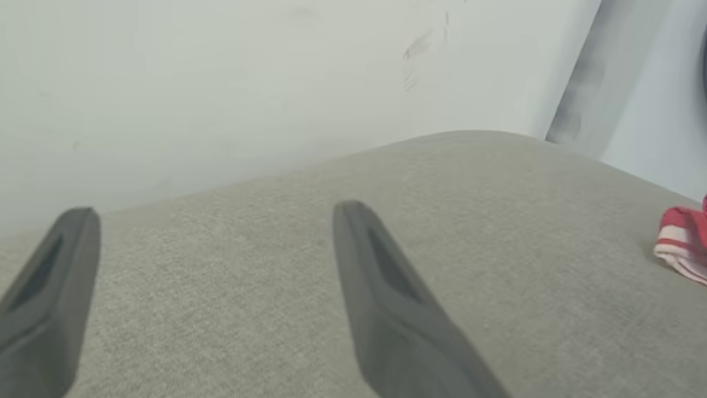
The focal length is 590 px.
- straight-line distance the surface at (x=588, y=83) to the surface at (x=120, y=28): 866 millimetres
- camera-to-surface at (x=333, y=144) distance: 684 millimetres
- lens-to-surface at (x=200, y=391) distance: 204 millimetres
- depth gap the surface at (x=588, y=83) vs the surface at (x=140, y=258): 806 millimetres
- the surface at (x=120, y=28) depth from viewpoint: 425 millimetres
